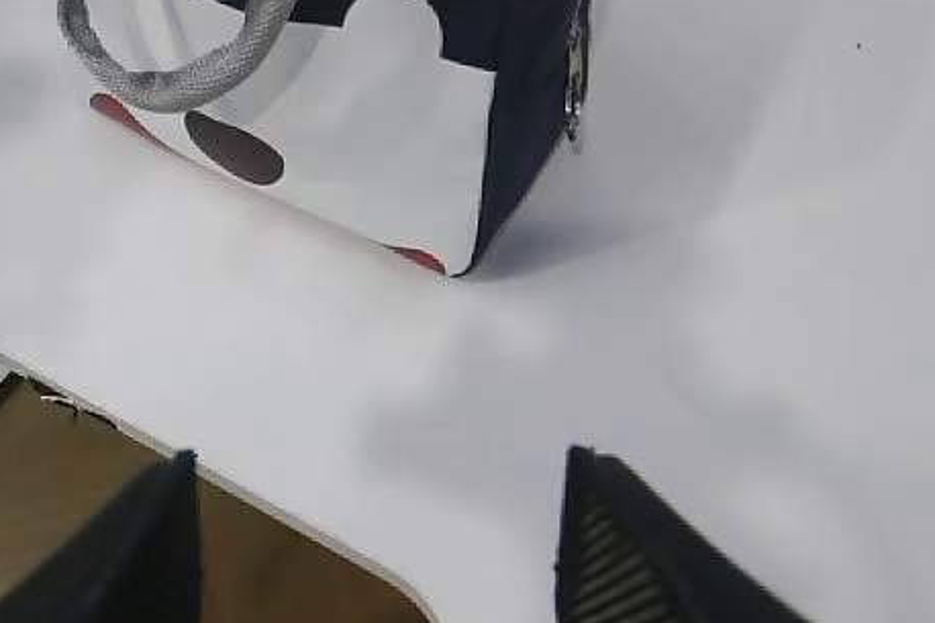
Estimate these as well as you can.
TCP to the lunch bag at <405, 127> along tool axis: 312 mm
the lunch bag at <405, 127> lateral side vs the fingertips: Right
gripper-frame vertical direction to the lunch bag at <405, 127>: Down
